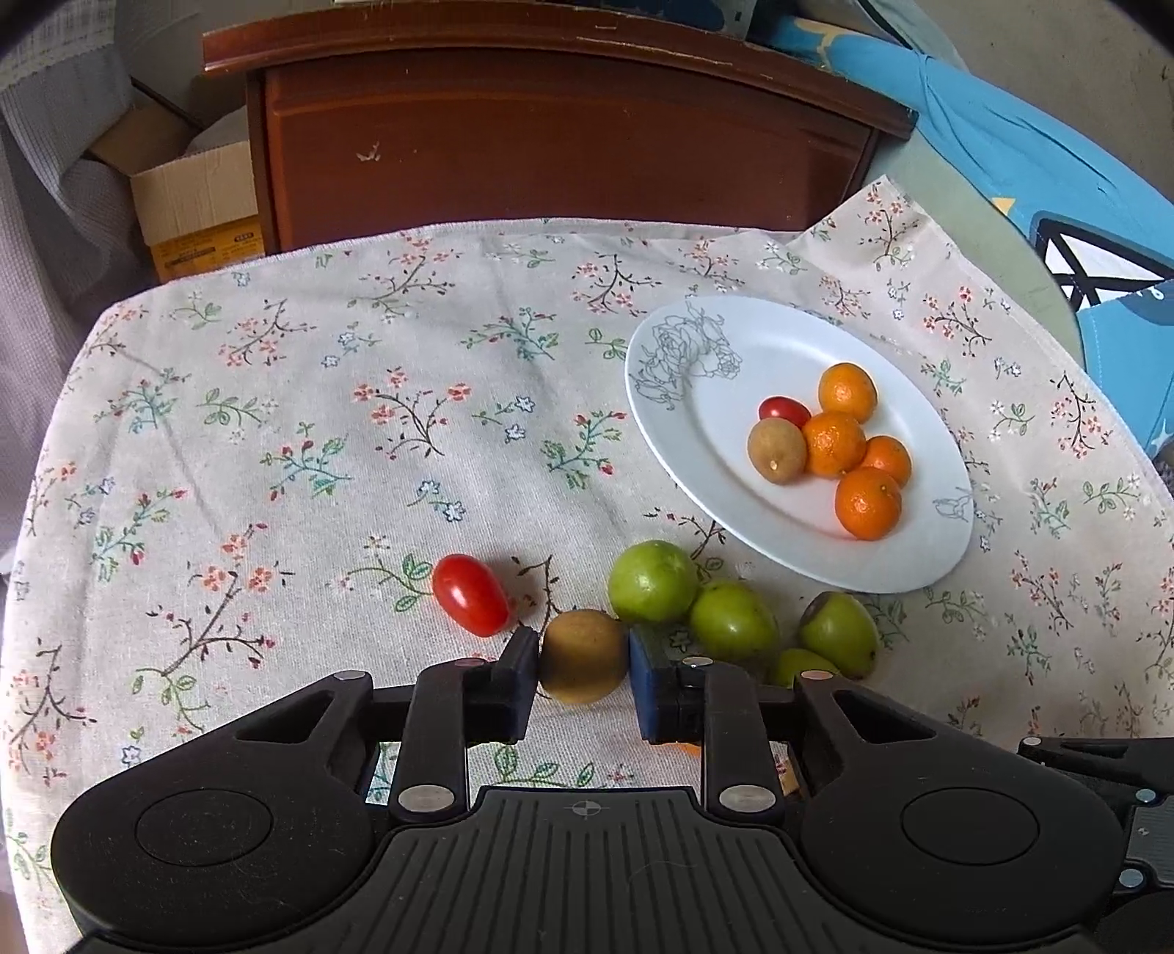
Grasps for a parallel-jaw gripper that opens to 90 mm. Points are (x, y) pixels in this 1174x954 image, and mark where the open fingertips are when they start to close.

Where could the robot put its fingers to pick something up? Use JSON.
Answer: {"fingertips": [[428, 641], [511, 561]]}

